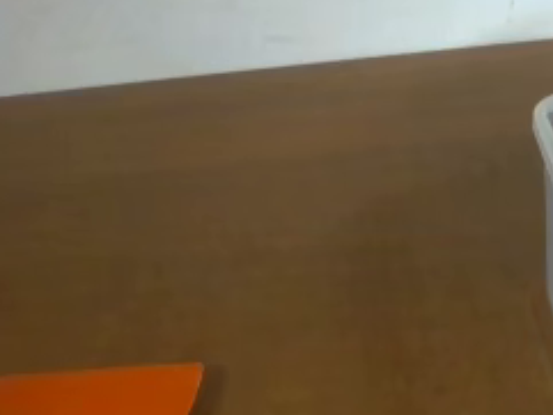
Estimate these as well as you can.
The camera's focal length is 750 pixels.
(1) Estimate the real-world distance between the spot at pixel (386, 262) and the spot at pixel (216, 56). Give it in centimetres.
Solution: Close to 29.5 centimetres.
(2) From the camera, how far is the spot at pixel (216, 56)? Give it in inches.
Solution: It's roughly 24.3 inches from the lens.
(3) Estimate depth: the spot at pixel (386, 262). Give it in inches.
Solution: Looks like 15.3 inches.
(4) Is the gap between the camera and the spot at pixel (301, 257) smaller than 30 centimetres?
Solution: no
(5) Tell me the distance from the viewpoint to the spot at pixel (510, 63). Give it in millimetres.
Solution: Around 571 millimetres.
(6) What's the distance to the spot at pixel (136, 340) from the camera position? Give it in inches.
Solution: Around 14.4 inches.
